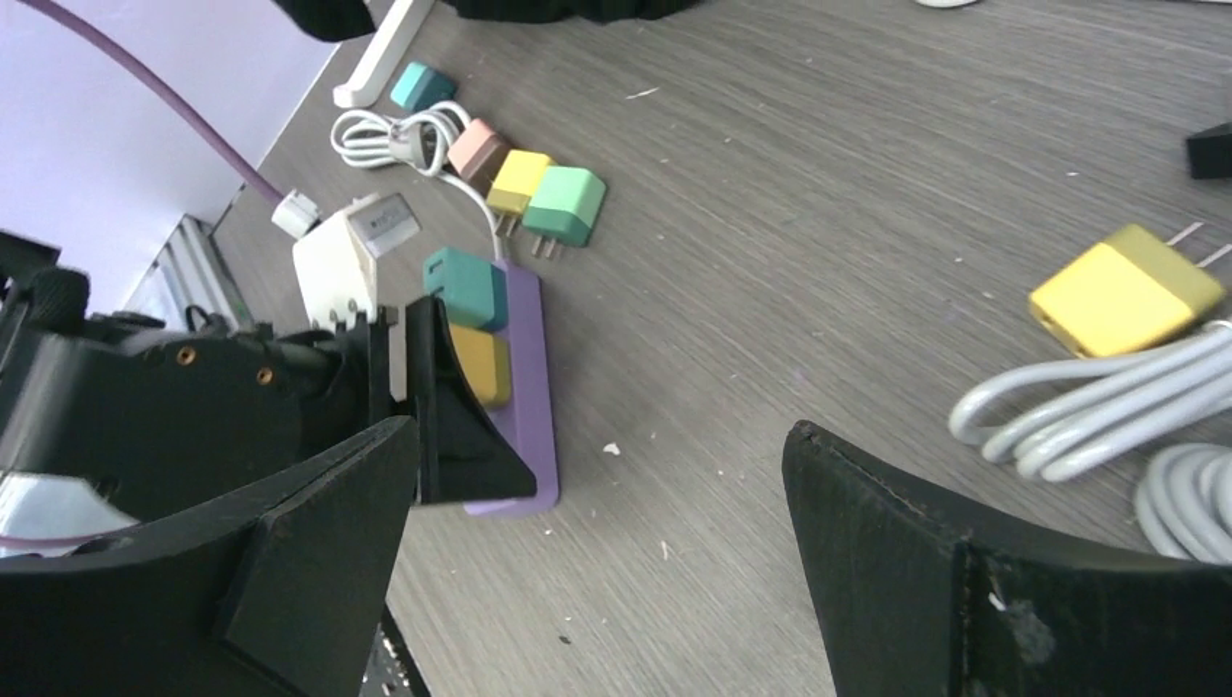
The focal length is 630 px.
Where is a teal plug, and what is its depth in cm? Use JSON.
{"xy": [464, 279], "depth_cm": 36.8}
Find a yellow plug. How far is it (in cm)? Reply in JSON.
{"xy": [1131, 291], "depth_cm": 23.0}
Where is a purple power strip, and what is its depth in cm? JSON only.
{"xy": [523, 417], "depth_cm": 36.7}
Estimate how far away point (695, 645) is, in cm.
30.6
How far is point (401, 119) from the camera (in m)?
0.542
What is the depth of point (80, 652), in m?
0.057
